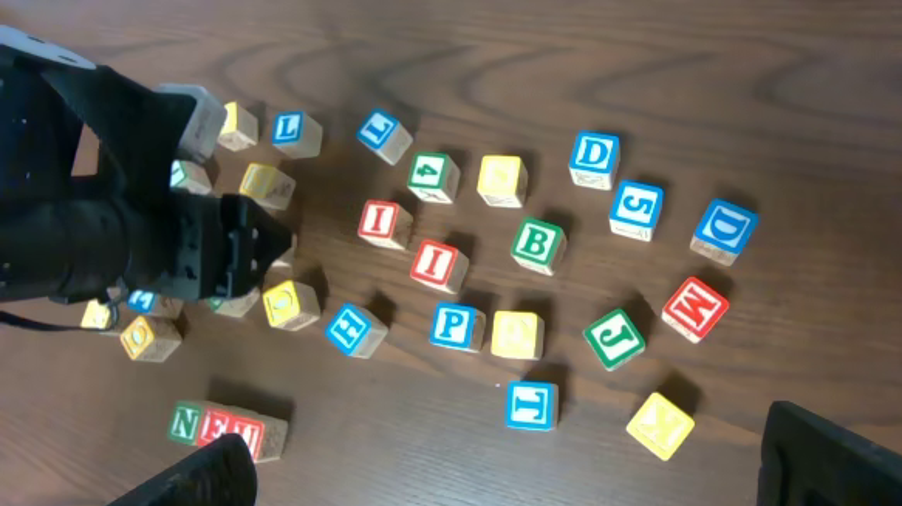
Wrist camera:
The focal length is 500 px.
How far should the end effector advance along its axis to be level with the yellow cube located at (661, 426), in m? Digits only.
0.169

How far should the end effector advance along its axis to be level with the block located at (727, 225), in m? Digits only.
0.235

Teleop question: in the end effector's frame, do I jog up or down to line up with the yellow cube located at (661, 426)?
down

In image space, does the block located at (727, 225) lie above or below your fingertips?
above

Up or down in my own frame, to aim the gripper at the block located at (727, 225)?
down

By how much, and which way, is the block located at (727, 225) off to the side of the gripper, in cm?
15.1 right

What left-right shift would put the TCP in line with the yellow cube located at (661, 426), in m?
0.103 right

